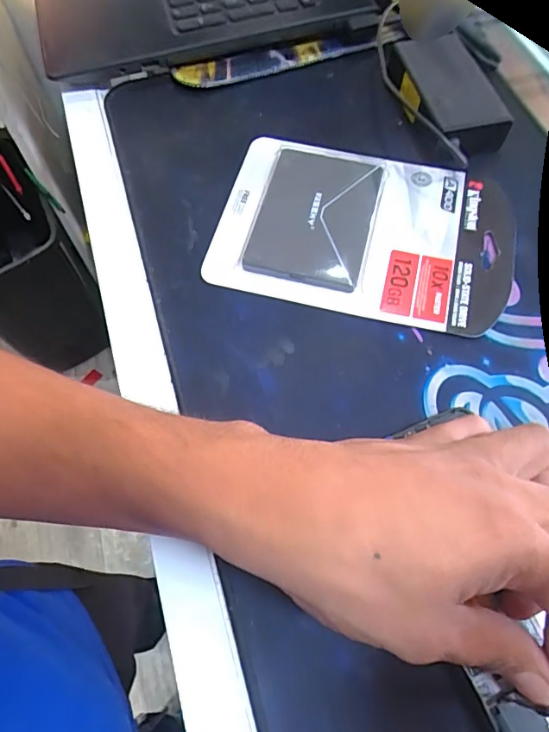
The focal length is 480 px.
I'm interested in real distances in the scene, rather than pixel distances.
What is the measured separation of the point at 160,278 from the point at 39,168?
36.40 inches

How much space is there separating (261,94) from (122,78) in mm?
106

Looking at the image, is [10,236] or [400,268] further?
[10,236]

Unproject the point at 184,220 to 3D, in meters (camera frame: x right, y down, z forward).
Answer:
(-0.058, -0.093, 0.308)

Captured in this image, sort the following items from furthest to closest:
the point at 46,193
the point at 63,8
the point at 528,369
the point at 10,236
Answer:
the point at 10,236
the point at 46,193
the point at 63,8
the point at 528,369

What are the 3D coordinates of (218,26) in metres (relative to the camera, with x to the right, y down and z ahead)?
(-0.043, -0.263, 0.373)

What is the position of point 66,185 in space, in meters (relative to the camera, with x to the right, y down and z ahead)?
(-0.572, -0.497, 1.324)

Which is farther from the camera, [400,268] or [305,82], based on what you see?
[305,82]

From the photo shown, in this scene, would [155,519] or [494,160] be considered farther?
[494,160]

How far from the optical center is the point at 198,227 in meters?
0.309

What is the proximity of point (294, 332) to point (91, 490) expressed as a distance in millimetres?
134

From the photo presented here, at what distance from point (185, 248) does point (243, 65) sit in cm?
17.9

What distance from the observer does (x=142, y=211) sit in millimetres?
315

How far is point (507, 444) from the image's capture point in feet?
0.652

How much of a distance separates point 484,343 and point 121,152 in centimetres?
27.1

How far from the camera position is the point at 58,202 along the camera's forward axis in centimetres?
113.1

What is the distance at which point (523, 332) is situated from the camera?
272 millimetres

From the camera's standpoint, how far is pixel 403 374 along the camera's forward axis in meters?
0.263

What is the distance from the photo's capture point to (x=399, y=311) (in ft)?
0.911

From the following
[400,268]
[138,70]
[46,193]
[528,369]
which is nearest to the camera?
[528,369]

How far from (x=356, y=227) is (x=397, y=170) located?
6.3cm

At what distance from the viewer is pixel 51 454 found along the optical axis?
0.638ft

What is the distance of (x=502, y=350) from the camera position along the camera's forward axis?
26.6 cm
